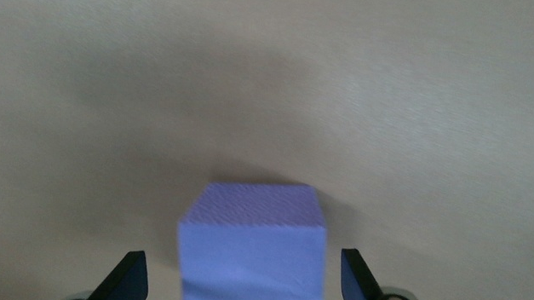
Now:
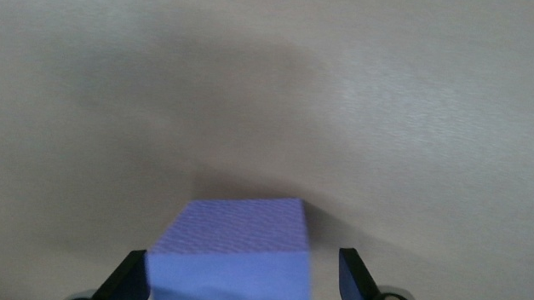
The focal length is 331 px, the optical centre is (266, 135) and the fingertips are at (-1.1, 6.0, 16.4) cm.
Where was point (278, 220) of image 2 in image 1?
[294, 202]
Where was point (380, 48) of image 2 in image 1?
[381, 45]
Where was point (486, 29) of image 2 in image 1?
[480, 30]
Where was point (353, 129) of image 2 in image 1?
[357, 120]
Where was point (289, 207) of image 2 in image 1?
[303, 192]
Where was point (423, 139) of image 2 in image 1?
[421, 130]
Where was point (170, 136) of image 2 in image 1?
[181, 130]
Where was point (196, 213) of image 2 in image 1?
[217, 193]
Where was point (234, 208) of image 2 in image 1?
[252, 191]
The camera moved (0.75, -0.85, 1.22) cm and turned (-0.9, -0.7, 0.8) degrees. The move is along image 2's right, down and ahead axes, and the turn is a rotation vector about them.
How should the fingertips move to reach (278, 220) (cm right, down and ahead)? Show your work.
Same point in image 1: (294, 202)
Lens distortion: small
With the camera's turn undone = (294, 202) rotated by (0.9, 0.7, -0.8) degrees = (299, 196)
Parallax in y = 196 - 220 = -24 px
Pixels from centre = 196 - 135 = 61 px
Depth = (focal length · move down - pixels from centre · move ahead) / parallax = (331 · (-0.85) - 61 · 1.22) / (-24) = (-281.35 - 74.42) / (-24) = -355.77 / (-24) = 14.8 cm
Right of the camera = (x - centre x) · depth / focal length = (278 - 266) · 14.8 / 331 = 0.5 cm
Down from the camera = (y - centre y) · depth / focal length = (220 - 135) · 14.8 / 331 = 3.8 cm
Offset = (right, down, depth) - fingertips = (0.5, 3.8, 14.8) - (-1.1, 6.0, 16.4) = (1.6, -2.2, -1.6) cm
Between the fingers? no
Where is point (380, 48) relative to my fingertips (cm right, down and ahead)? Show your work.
Same point in image 1: (381, 45)
Lens distortion: small, but there's too little parallax to triangulate reliably
Depth by eye ≈ 16.0 cm
Right of the camera = (x - centre x) · depth / focal length = (380 - 266) · 16.0 / 331 = 5.5 cm
Down from the camera = (y - centre y) · depth / focal length = (48 - 135) · 16.0 / 331 = -4.2 cm
Offset = (right, down, depth) - fingertips = (5.5, -4.2, 16.0) - (-1.1, 6.0, 16.4) = (6.6, -10.2, -0.4) cm
Between the fingers? no
